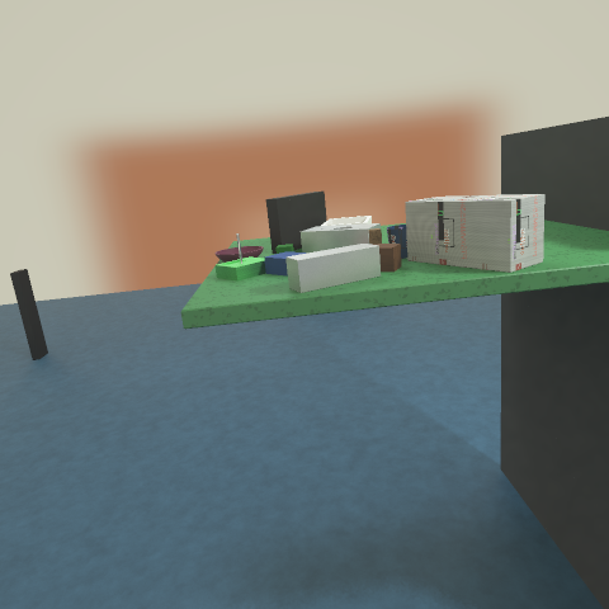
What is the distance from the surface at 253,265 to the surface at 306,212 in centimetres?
35.3

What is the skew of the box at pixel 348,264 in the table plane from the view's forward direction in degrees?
66

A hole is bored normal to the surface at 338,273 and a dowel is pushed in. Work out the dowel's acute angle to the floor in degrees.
0

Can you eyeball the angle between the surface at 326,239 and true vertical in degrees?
0

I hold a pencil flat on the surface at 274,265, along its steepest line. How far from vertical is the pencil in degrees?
0

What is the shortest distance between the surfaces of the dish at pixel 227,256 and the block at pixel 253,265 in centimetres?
7.5

